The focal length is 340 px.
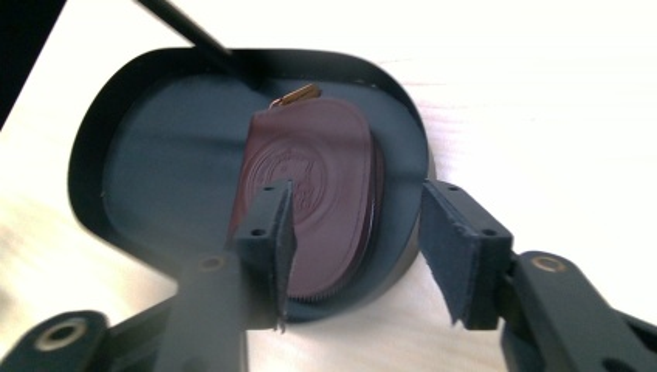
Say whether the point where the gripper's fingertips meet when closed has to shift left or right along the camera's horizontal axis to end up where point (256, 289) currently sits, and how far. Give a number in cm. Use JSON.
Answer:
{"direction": "left", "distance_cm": 2.5}

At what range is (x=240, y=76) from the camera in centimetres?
23.5

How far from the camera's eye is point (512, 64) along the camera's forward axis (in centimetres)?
17.6

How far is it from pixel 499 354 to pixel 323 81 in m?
0.179

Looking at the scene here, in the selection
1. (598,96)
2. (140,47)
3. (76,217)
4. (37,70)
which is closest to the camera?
(598,96)

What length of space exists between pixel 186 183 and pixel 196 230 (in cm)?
3.9

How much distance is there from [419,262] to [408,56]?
12.2cm

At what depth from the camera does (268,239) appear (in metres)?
0.073

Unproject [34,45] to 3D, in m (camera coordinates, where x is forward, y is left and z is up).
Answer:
(0.463, 0.405, 0.195)

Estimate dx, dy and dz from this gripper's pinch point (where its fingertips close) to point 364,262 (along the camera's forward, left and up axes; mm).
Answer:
(62, -11, -31)

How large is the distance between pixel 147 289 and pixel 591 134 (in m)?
0.283

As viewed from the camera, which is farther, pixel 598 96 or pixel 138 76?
pixel 138 76

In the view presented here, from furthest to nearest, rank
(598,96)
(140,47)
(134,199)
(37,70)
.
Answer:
(37,70) → (140,47) → (134,199) → (598,96)

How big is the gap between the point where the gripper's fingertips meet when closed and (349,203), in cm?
6.3

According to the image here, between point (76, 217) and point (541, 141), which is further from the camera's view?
point (76, 217)

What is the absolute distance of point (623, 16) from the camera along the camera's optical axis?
16.1cm

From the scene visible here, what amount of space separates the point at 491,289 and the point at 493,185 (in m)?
0.103

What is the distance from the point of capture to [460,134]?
0.583ft

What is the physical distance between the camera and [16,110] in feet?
1.359

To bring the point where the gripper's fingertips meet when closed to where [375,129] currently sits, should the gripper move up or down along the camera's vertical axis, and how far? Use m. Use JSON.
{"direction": "up", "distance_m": 0.042}

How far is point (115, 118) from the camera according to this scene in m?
0.303

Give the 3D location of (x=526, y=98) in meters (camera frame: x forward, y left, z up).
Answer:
(0.169, -0.101, 0.045)

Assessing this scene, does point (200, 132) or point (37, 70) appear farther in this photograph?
point (37, 70)

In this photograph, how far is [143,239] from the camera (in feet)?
0.843

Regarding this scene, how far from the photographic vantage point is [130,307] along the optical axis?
0.244 m

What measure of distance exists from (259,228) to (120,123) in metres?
0.297

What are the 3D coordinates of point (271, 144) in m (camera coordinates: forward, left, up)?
(0.208, 0.034, 0.026)
